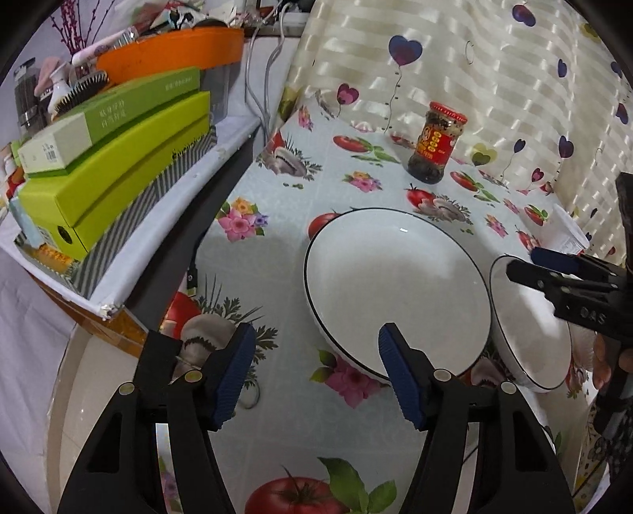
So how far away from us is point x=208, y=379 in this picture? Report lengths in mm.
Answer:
Close to 72 mm.
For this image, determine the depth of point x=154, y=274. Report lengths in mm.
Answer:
It's about 248 mm away.
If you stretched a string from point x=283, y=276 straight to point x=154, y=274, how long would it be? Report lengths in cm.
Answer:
Best guess: 17.0 cm.
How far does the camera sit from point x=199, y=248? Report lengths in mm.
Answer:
It's about 204 mm away.
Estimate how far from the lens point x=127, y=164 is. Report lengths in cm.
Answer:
Close to 17.6 cm.
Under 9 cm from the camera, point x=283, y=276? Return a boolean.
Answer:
False
